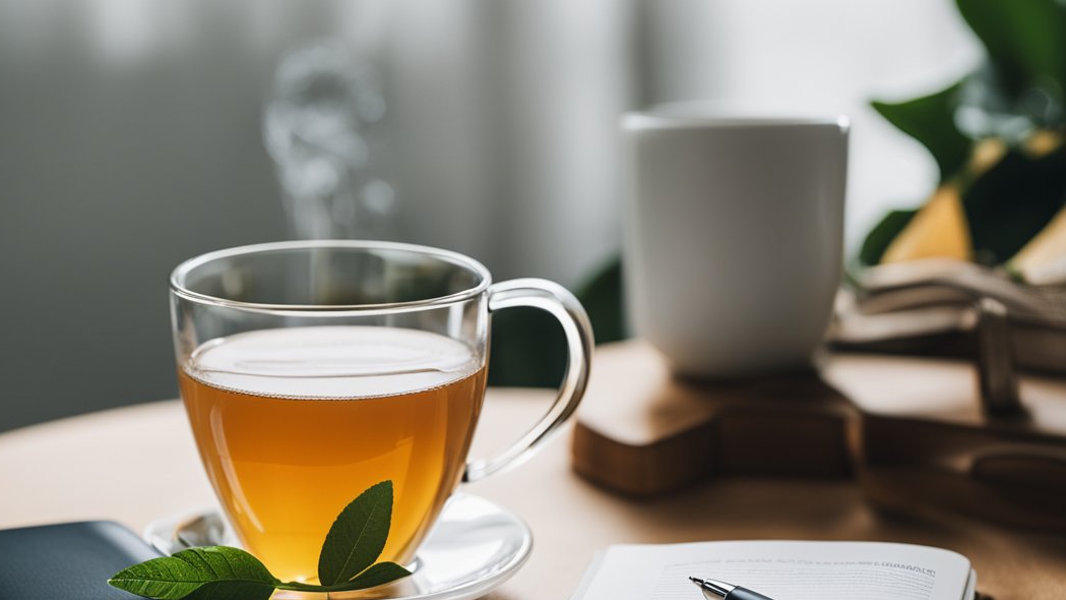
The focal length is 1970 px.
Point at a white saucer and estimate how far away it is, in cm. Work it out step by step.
Pixel: (432, 583)
Edges: (162, 553), (525, 560)
Apparent size = √((525 − 162)² + (560 − 553)²) = 363 px
True size ≈ 11.1 cm
Distance from the camera = focal length × true size / apparent size = 1970 × 11.1 / 363 = 60.2 cm
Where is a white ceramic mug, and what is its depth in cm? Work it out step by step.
Pixel: (732, 235)
Edges: (724, 109), (741, 376)
Apparent size = √((741 − 724)² + (376 − 109)²) = 268 px
True size ≈ 10.0 cm
Distance from the camera = focal length × true size / apparent size = 1970 × 10.0 / 268 = 73.5 cm
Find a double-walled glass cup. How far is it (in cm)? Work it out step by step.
Pixel: (345, 382)
Edges: (189, 416), (589, 335)
Apparent size = √((589 − 189)² + (416 − 335)²) = 408 px
True size ≈ 12.1 cm
Distance from the camera = focal length × true size / apparent size = 1970 × 12.1 / 408 = 58.4 cm
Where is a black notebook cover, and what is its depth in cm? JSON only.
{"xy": [59, 585], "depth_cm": 54.1}
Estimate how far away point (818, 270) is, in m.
0.737
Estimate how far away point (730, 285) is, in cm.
73.6
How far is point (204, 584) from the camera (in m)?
0.534
